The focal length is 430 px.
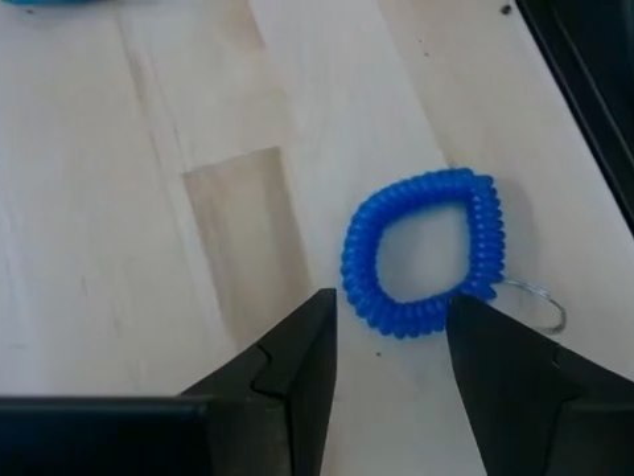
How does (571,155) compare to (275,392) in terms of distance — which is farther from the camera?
(571,155)

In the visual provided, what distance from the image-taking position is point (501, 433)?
7.3 centimetres

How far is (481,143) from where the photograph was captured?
140mm

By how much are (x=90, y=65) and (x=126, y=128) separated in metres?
0.03

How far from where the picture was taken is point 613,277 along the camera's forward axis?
130mm

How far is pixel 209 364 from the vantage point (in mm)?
123

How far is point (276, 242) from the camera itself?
132mm

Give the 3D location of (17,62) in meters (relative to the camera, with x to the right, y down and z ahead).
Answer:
(-0.095, -0.056, 0.144)

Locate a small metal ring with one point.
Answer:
(538, 307)

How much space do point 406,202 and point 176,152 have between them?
0.241 ft

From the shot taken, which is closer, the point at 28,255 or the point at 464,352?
the point at 464,352

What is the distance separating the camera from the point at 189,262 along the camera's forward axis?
0.13 metres

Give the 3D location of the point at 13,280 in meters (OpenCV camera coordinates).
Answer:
(-0.086, 0.012, 0.128)

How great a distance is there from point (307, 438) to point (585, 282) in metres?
0.11

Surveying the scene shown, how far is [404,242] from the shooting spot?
131mm

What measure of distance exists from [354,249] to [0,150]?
0.367 feet

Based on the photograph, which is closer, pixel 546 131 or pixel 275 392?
pixel 275 392

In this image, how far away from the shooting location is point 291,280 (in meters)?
0.13
